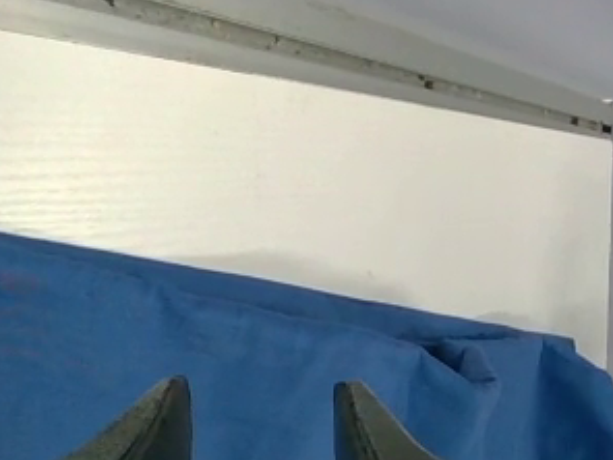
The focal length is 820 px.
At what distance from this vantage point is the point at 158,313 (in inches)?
10.93

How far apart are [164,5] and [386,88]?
6.85 inches

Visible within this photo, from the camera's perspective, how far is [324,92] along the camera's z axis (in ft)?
1.279

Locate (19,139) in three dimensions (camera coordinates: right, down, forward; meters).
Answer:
(-0.089, -0.028, 0.254)

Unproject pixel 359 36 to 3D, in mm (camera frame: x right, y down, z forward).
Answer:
(28, -104, 452)

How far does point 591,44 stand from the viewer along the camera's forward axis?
21.71 inches

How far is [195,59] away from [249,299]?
10.3 centimetres

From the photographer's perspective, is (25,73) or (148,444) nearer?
(148,444)

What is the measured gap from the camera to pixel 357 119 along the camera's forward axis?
1.356 ft

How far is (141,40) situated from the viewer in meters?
0.322

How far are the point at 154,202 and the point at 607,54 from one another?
40.6cm

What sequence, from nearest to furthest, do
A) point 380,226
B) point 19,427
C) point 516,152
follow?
1. point 19,427
2. point 380,226
3. point 516,152

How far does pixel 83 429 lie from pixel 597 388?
0.429m

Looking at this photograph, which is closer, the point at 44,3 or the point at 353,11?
the point at 44,3

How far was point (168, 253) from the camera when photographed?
0.307m

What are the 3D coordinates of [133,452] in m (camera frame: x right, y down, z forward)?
(-0.022, 0.028, 0.102)

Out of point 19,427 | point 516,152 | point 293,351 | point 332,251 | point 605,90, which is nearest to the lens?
point 19,427

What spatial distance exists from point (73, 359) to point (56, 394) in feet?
0.041

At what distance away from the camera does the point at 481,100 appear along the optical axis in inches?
23.00

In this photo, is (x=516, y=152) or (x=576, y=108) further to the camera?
(x=576, y=108)

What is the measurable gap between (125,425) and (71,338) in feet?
0.512

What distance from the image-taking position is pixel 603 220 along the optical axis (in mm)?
754

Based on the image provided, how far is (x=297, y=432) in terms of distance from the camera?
0.298 meters
